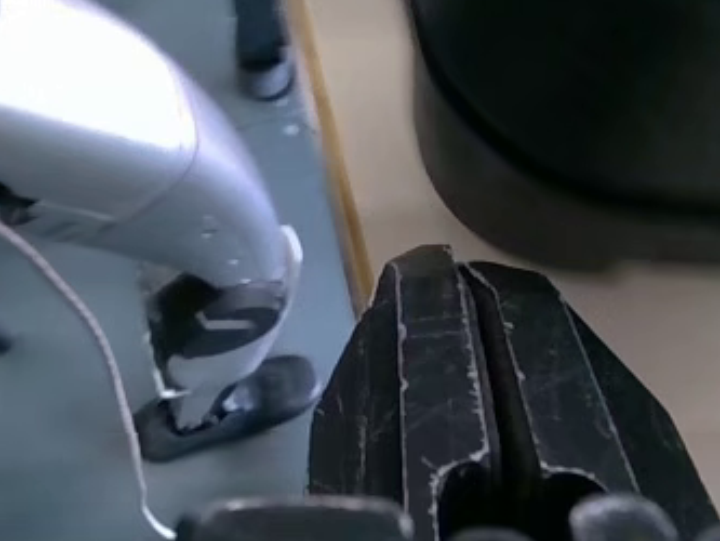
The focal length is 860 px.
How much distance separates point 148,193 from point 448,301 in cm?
35.1

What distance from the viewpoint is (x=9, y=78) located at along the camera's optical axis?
13.23 inches

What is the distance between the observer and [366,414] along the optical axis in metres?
0.068

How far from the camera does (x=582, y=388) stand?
2.67 inches

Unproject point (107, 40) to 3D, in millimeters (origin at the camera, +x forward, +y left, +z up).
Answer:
(377, 109, 101)

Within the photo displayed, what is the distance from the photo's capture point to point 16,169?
0.358 meters

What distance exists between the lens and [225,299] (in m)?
0.566

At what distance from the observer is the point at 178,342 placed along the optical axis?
0.614m

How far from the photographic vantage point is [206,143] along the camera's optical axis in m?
0.421

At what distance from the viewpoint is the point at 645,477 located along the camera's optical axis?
0.061 meters

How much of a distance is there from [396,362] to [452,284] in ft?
0.046

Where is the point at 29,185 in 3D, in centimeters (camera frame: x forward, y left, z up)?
(36.9, 13.9, 3.7)

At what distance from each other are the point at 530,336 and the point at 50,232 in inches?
14.61

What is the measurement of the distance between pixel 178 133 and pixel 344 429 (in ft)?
1.157

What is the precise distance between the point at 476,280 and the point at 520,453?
0.026 meters

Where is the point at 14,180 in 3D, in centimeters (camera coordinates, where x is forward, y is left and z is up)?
(36.2, 14.3, 3.8)

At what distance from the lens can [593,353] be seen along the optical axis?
0.073 metres

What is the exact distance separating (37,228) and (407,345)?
1.182ft
